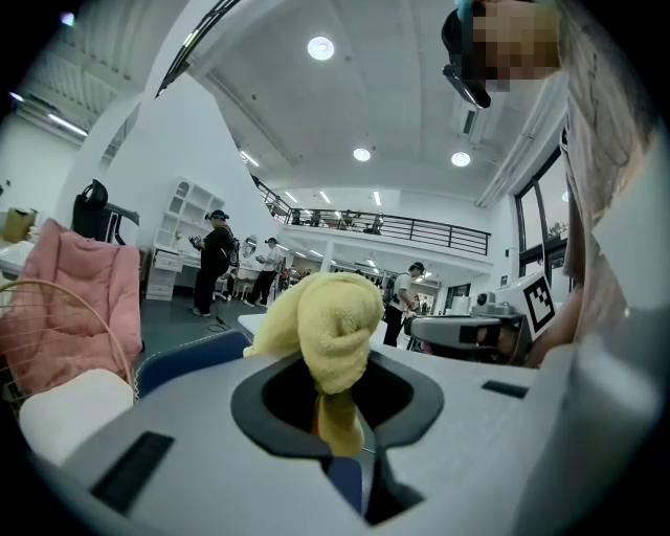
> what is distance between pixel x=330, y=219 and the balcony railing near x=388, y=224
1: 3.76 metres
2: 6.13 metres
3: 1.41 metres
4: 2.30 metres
4: 2.30 metres
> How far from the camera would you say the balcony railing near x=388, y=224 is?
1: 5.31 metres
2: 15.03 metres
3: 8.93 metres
1: 5.31 metres
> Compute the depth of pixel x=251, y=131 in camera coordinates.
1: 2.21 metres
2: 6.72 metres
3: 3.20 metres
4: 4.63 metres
4: 4.63 metres
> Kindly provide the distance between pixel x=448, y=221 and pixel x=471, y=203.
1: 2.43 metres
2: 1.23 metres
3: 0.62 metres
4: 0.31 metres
2: 1.23 metres
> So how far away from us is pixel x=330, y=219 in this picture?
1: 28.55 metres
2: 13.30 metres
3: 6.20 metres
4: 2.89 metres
3: 6.20 metres
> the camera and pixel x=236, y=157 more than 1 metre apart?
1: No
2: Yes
2: Yes
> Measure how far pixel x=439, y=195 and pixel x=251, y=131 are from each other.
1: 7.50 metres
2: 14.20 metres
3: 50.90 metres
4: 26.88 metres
1: 7.50 metres
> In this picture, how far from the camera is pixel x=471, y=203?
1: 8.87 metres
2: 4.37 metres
2: 4.37 metres
